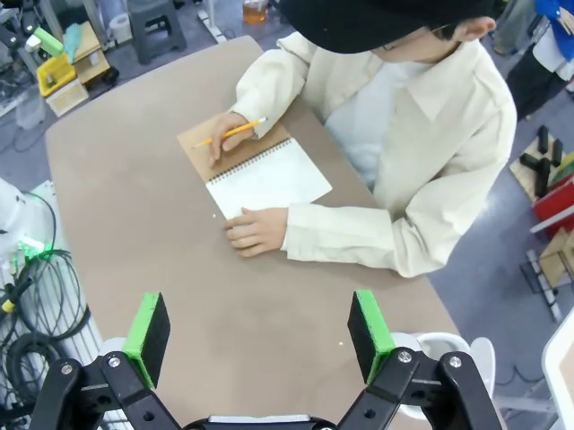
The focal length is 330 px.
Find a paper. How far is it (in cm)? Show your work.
Location: (282, 178)
Edge pixels: (222, 212), (313, 163)
Span in the image = sqrt((313 - 222)^2 + (212 - 163)^2) = 103 px
Real span ≈ 20.6 cm
Distance from the camera = focal length * real span / span in the image = 330 * 20.6 / 103 = 66.0 cm
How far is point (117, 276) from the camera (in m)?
0.55
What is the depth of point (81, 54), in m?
1.41
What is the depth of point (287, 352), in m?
0.53
